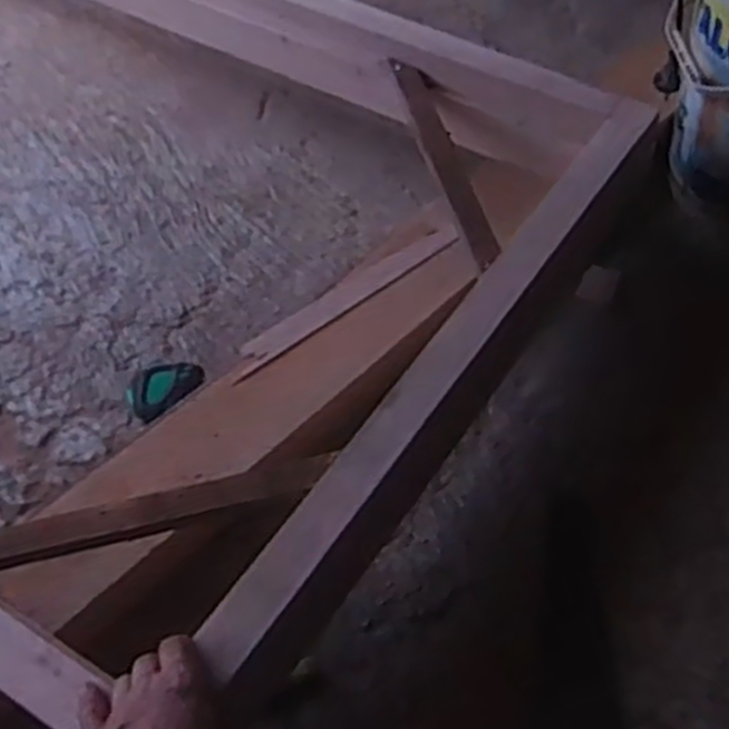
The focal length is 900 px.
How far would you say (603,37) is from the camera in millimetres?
1308

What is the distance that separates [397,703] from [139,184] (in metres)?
0.761

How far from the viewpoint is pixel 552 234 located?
0.878 metres

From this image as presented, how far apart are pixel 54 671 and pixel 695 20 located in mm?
893

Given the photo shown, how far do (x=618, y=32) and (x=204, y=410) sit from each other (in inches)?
32.60

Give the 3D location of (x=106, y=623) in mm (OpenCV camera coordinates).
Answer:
(-218, 224, 776)

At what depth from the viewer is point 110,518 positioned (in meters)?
0.754

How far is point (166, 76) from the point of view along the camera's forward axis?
1355 millimetres

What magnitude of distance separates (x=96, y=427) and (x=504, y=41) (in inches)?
32.75

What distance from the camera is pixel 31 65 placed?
140.1 cm

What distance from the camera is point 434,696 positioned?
2.588 feet

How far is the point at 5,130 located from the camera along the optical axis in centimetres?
131.3

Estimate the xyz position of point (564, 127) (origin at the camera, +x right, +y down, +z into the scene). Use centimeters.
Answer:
(22.5, -26.1, 99.6)

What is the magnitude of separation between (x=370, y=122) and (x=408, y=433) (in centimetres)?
65.3

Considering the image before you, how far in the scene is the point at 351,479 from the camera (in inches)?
28.88

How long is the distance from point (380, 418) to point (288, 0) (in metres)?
0.628

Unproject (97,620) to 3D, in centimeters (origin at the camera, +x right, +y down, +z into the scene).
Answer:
(-22.7, 22.2, 78.1)

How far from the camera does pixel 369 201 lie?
116.9 centimetres
